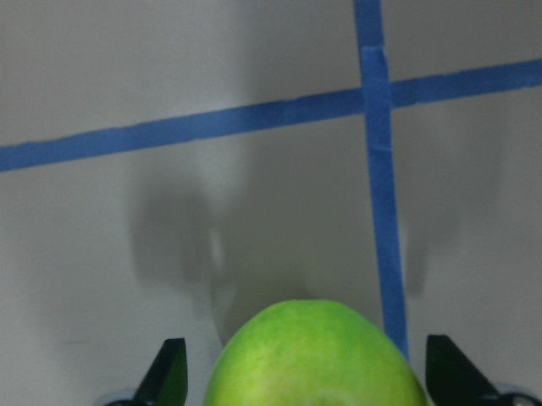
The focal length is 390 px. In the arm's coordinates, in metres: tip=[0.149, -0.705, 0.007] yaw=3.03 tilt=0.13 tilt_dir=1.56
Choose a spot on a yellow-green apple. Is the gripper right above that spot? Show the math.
Yellow-green apple: pixel (314, 360)
Spot straight below the gripper: (300, 320)
Gap right in the picture: about 0.000 m
Gap up in the picture: about 0.014 m (measured parallel to the ground, though from here the point appears below the landing spot)
Picture right, in the arm's axes = (cos(yaw), sin(yaw)) = (cos(3.03), sin(3.03)) = (-0.994, 0.111)
Picture up, in the arm's axes = (-sin(yaw), cos(yaw)) = (-0.111, -0.994)
Move = gap right * picture right + gap up * picture up = 0.000 * (-0.994, 0.111) + 0.014 * (-0.111, -0.994) = (-0.002, -0.014) m
Goal = tip + move = (0.149, -0.705) + (-0.002, -0.014) = (0.147, -0.719) m
Length of the move = sqrt((-0.002)^2 + (-0.014)^2) = 0.014 m
Lined up (within 0.02 m)? 0.014 < 0.02, so yes
